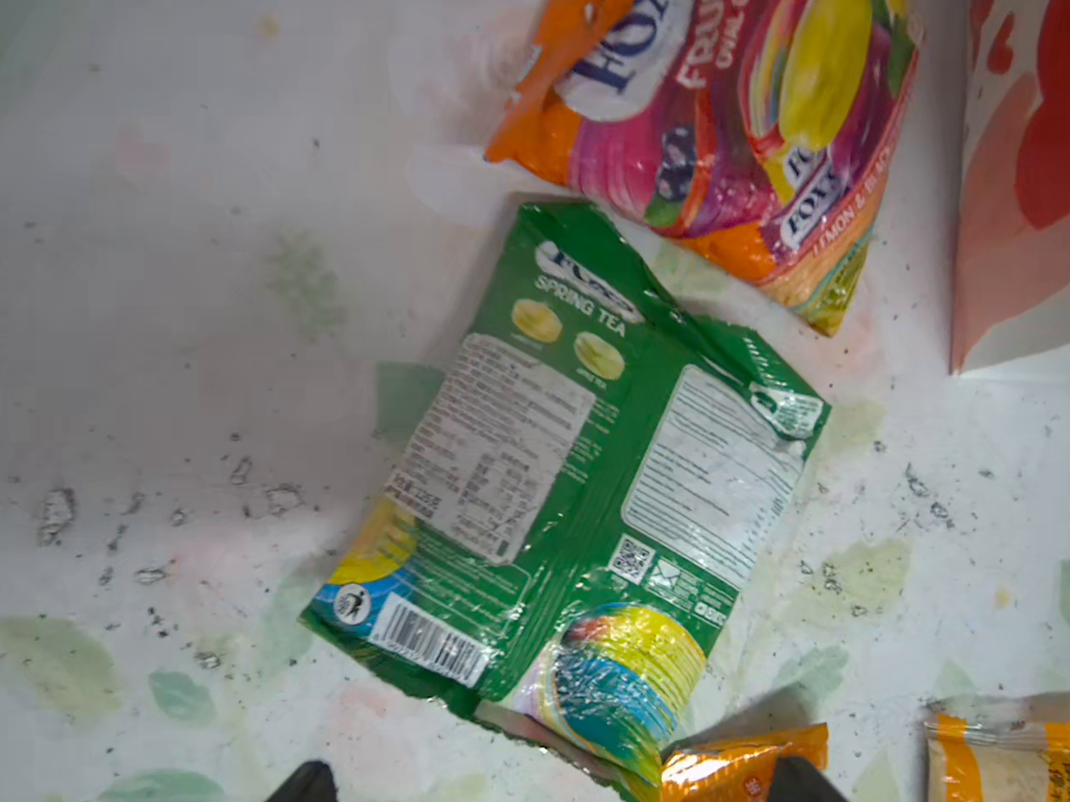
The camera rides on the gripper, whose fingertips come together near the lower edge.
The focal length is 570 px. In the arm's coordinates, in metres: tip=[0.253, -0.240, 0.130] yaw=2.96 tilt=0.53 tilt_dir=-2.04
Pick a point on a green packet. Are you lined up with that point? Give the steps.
Green packet: at (540, 576)
Going straight down, the gripper lands at: (506, 655)
Error right in the image: about 0.011 m
Error up in the image: about 0.023 m
Image right, in the arm's axes = (cos(yaw), sin(yaw)) = (cos(2.96), sin(2.96)) = (-0.984, 0.181)
Image up, in the arm's axes = (-sin(yaw), cos(yaw)) = (-0.181, -0.984)
Move = error right * image right + error up * image up = 0.011 * (-0.984, 0.181) + 0.023 * (-0.181, -0.984) = (-0.015, -0.021) m
Goal = tip + move = (0.253, -0.240) + (-0.015, -0.021) = (0.238, -0.261) m
Distance to move = sqrt((-0.015)^2 + (-0.021)^2) = 0.026 m
Lined up (within 0.02 m)? 0.026 >= 0.02, so no
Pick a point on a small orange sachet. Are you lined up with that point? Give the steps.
Small orange sachet: at (716, 776)
Going straight down, the gripper lands at: (506, 655)
Error right in the image: about 0.081 m
Error up in the image: about -0.052 m
Image right, in the arm's axes = (cos(yaw), sin(yaw)) = (cos(2.96), sin(2.96)) = (-0.984, 0.181)
Image up, in the arm's axes = (-sin(yaw), cos(yaw)) = (-0.181, -0.984)
Move = error right * image right + error up * image up = 0.081 * (-0.984, 0.181) + (-0.052) * (-0.181, -0.984) = (-0.070, 0.066) m
Goal = tip + move = (0.253, -0.240) + (-0.070, 0.066) = (0.183, -0.174) m
Distance to move = sqrt((-0.070)^2 + 0.066^2) = 0.096 m
Lined up (within 0.02 m)? 0.096 >= 0.02, so no
